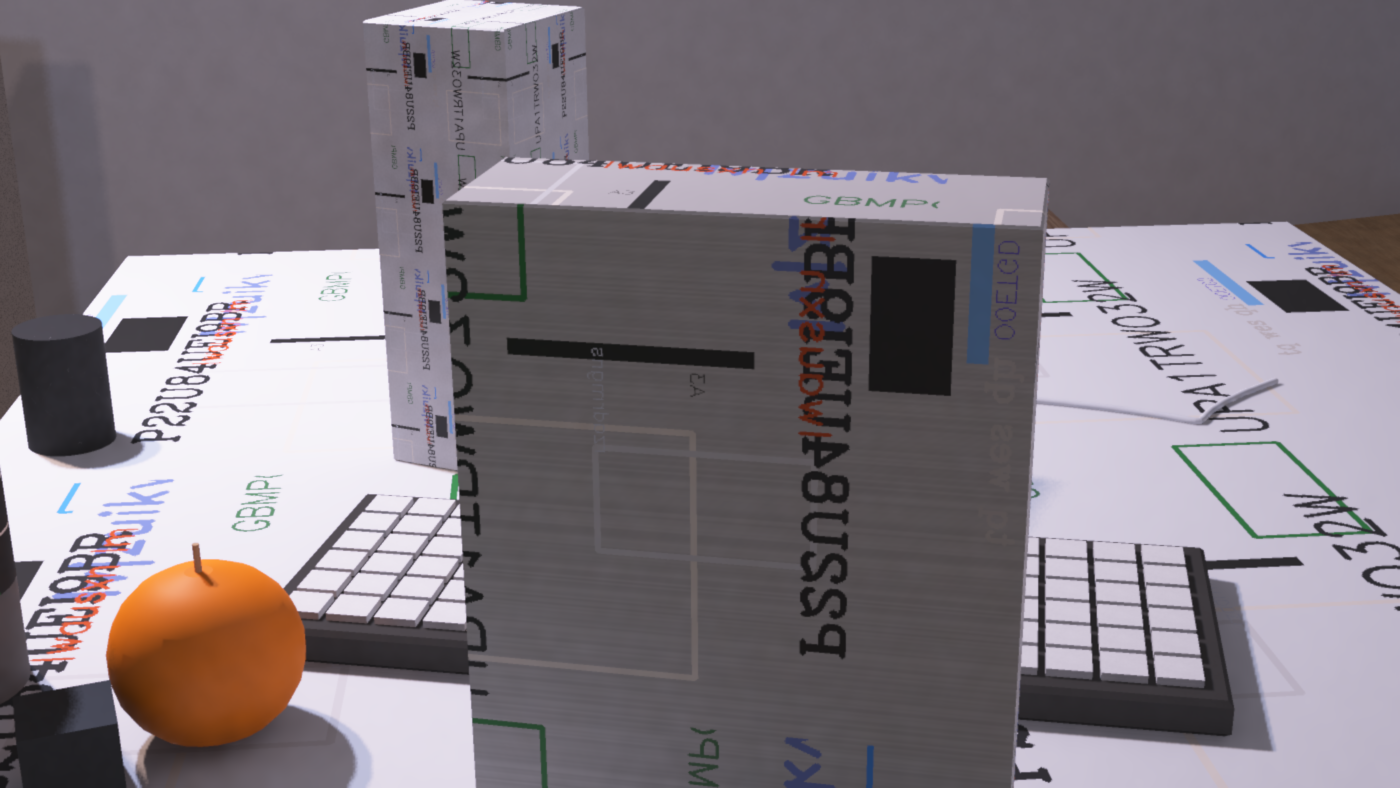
How far back from the lens is the block located at <69, 738>?
[A] 58 cm
[B] 14 cm
[C] 22 cm
[D] 36 cm
[A]
What's the distance to the cylinder located at <64, 384> from the camera position?
[A] 133 cm
[B] 57 cm
[C] 204 cm
[D] 87 cm
[D]
Quick one: the spot at pixel <909, 554> or the spot at pixel <62, 296>, which is farther out from the camera?
[A] the spot at pixel <62, 296>
[B] the spot at pixel <909, 554>
[A]
